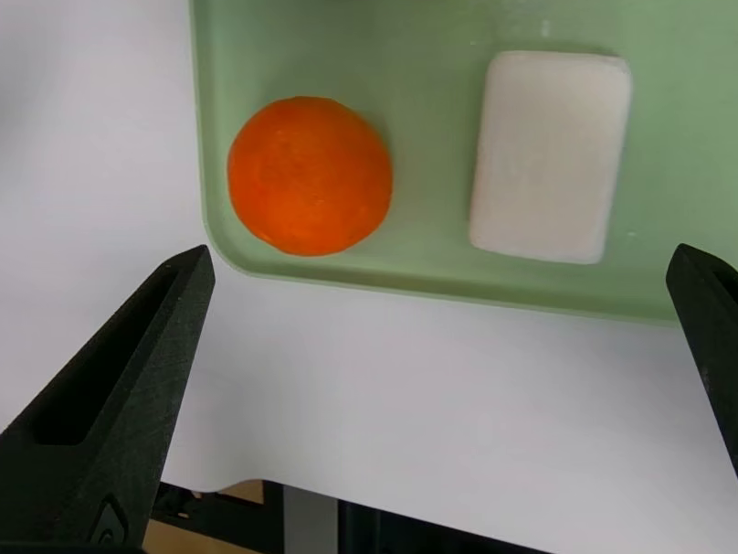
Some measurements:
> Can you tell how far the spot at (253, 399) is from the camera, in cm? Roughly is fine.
38 centimetres
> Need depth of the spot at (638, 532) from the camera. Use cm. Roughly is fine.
30 centimetres
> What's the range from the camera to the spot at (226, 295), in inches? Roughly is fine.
14 inches
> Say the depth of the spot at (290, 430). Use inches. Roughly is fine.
15 inches
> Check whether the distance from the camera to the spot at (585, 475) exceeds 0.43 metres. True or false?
false
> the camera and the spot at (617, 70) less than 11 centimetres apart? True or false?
false
